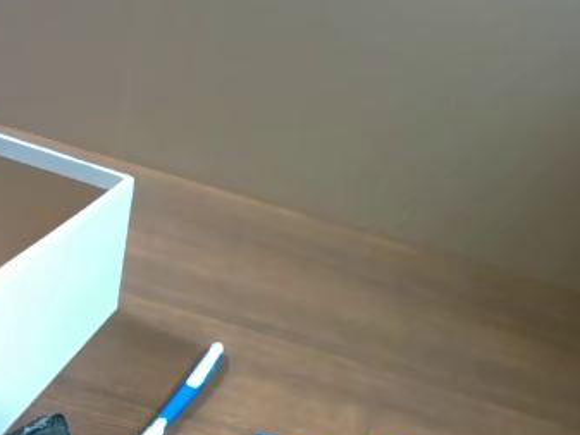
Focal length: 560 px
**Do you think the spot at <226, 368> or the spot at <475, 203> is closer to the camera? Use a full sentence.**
Of the spot at <475, 203> and the spot at <226, 368>, the one nearer the lens is the spot at <226, 368>.

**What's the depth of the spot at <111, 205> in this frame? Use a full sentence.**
Along the camera's viewing axis, the spot at <111, 205> is 13.1 inches out.

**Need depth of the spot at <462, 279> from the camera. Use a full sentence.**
In this image, the depth of the spot at <462, 279> is roughly 22.9 inches.

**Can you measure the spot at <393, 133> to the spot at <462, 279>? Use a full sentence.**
The actual distance between the spot at <393, 133> and the spot at <462, 279> is close to 6.8 inches.

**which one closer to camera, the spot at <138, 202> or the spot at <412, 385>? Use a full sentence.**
Of the spot at <412, 385> and the spot at <138, 202>, the one nearer the lens is the spot at <412, 385>.

